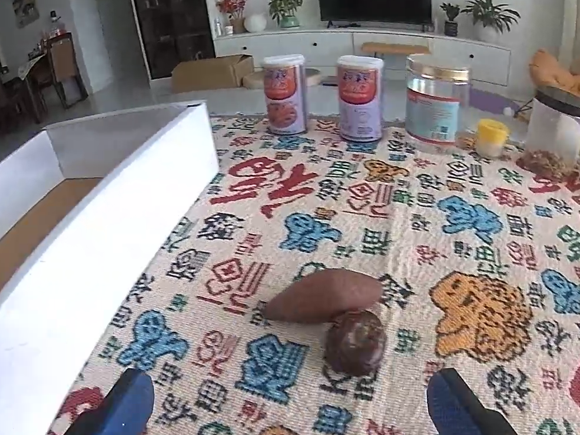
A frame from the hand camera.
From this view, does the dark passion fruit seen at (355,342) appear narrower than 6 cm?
yes
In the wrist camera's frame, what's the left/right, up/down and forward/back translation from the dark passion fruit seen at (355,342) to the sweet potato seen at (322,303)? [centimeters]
left by 2.0 cm, up by 2.5 cm, forward by 2.0 cm
